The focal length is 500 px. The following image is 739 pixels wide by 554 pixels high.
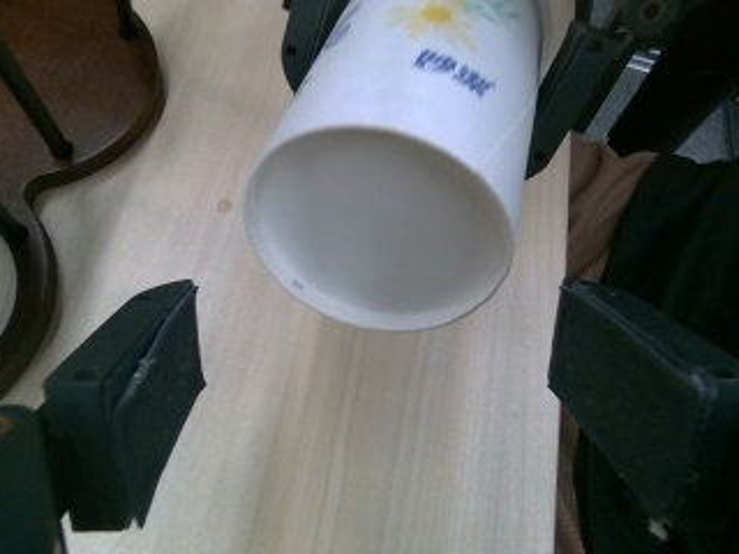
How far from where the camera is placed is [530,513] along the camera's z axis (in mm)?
186

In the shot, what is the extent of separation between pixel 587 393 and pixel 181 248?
15.4 cm

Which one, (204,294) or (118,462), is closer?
(118,462)

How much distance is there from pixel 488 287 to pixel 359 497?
0.109 m

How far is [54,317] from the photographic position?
17.2 centimetres

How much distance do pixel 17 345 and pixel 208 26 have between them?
167 millimetres

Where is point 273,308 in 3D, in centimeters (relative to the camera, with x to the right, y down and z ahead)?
(-3.7, 1.2, 19.1)

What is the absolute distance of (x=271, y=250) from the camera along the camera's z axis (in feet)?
0.354

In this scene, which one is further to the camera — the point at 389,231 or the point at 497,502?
the point at 497,502

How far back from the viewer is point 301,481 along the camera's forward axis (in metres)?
0.172

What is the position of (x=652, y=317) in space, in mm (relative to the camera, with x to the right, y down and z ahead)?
(44, 6, 82)

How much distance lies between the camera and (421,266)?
0.102m

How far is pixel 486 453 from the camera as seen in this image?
19.0 centimetres

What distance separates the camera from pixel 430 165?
0.276 feet

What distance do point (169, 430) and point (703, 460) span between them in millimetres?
77

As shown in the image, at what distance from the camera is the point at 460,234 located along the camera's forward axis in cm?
9.3

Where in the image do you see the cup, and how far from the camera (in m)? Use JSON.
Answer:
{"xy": [382, 218], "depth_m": 0.096}
